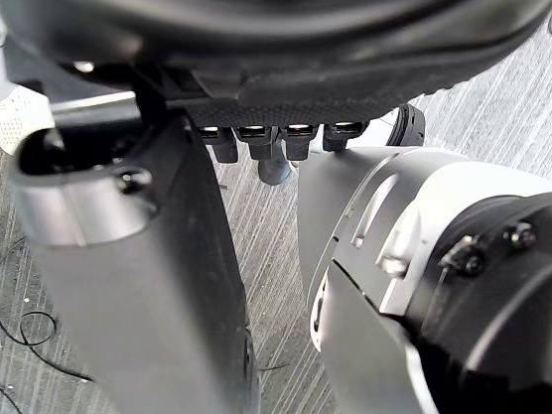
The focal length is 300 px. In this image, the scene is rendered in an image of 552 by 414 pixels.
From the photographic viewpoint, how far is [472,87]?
584 millimetres

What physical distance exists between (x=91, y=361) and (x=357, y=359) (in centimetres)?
6.1

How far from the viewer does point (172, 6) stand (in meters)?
0.039

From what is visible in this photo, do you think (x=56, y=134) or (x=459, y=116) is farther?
(x=459, y=116)

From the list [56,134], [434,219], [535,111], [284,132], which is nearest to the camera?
[56,134]

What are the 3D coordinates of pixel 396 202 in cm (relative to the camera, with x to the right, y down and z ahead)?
(3.5, -0.1, 8.6)

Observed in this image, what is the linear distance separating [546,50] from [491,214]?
736mm

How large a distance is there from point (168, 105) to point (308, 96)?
2.9 centimetres

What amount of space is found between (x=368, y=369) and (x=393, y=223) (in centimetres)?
3.7

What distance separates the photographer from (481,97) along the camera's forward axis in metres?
0.587

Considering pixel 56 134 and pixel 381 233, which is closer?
pixel 56 134

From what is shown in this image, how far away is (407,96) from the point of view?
0.217 feet

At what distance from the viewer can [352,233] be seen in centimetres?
9.5

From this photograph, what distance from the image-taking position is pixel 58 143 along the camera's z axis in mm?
50

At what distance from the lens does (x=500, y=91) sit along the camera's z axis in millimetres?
583

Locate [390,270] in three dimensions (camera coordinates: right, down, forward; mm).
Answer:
(28, 16, 73)

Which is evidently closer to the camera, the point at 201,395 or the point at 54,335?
the point at 201,395

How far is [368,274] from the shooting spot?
3.09 inches

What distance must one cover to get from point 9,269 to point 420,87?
0.988 m

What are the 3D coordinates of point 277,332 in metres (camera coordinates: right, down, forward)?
(0.003, 0.313, 0.744)

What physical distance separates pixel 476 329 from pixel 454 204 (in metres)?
0.035

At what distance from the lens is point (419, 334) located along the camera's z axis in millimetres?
64

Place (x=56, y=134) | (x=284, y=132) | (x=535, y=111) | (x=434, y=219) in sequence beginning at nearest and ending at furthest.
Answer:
(x=56, y=134), (x=434, y=219), (x=284, y=132), (x=535, y=111)
